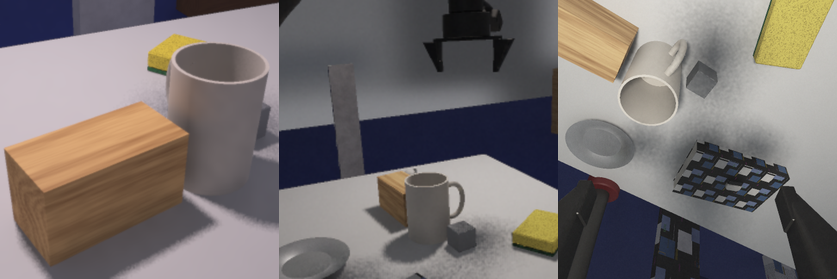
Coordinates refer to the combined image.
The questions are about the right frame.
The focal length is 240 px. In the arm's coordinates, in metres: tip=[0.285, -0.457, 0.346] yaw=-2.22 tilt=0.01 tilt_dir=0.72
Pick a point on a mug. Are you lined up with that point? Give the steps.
Mug: pixel (652, 92)
Going straight down, the gripper lands at: (693, 22)
Gap right in the picture ≈ -0.066 m
Gap up in the picture ≈ -0.105 m
Picture right, in the arm's axes = (cos(yaw), sin(yaw)) = (cos(-2.22), sin(-2.22)) = (-0.605, -0.797)
Picture up, in the arm's axes = (-sin(yaw), cos(yaw)) = (0.797, -0.605)
Move = gap right · picture right + gap up · picture up = -0.066 · (-0.605, -0.797) + (-0.105) · (0.797, -0.605) = (-0.044, 0.116) m
Goal = tip + move = (0.285, -0.457) + (-0.044, 0.116) = (0.241, -0.341) m
Length of the move = √((-0.044)² + 0.116²) = 0.124 m
Lined up (within 0.02 m)? 0.124 ≥ 0.02, so no
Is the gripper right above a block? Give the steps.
Block: pixel (701, 79)
Going straight down, the gripper lands at: (693, 22)
Gap right in the picture ≈ 0.016 m
Gap up in the picture ≈ -0.073 m
Picture right, in the arm's axes = (cos(yaw), sin(yaw)) = (cos(-2.22), sin(-2.22)) = (-0.605, -0.797)
Picture up, in the arm's axes = (-sin(yaw), cos(yaw)) = (0.797, -0.605)
Move = gap right · picture right + gap up · picture up = 0.016 · (-0.605, -0.797) + (-0.073) · (0.797, -0.605) = (-0.068, 0.031) m
Goal = tip + move = (0.285, -0.457) + (-0.068, 0.031) = (0.217, -0.426) m
Length of the move = √((-0.068)² + 0.031²) = 0.075 m
Lined up (within 0.02 m)? 0.075 ≥ 0.02, so no
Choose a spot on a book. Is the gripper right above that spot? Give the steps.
Book: pixel (723, 167)
Going straight down, the gripper lands at: (693, 22)
Gap right in the picture ≈ 0.074 m
Gap up in the picture ≈ -0.279 m
Picture right, in the arm's axes = (cos(yaw), sin(yaw)) = (cos(-2.22), sin(-2.22)) = (-0.605, -0.797)
Picture up, in the arm's axes = (-sin(yaw), cos(yaw)) = (0.797, -0.605)
Move = gap right · picture right + gap up · picture up = 0.074 · (-0.605, -0.797) + (-0.279) · (0.797, -0.605) = (-0.267, 0.110) m
Goal = tip + move = (0.285, -0.457) + (-0.267, 0.110) = (0.018, -0.347) m
Length of the move = √((-0.267)² + 0.110²) = 0.289 m
Lined up (within 0.02 m)? 0.289 ≥ 0.02, so no
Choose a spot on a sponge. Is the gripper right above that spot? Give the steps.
Sponge: pixel (791, 27)
Going straight down, the gripper lands at: (693, 22)
Gap right in the picture ≈ 0.135 m
Gap up in the picture ≈ 0.004 m
Picture right, in the arm's axes = (cos(yaw), sin(yaw)) = (cos(-2.22), sin(-2.22)) = (-0.605, -0.797)
Picture up, in the arm's axes = (-sin(yaw), cos(yaw)) = (0.797, -0.605)
Move = gap right · picture right + gap up · picture up = 0.135 · (-0.605, -0.797) + 0.004 · (0.797, -0.605) = (-0.078, -0.110) m
Goal = tip + move = (0.285, -0.457) + (-0.078, -0.110) = (0.207, -0.567) m
Length of the move = √((-0.078)² + (-0.110)²) = 0.135 m
Lined up (within 0.02 m)? 0.135 ≥ 0.02, so no
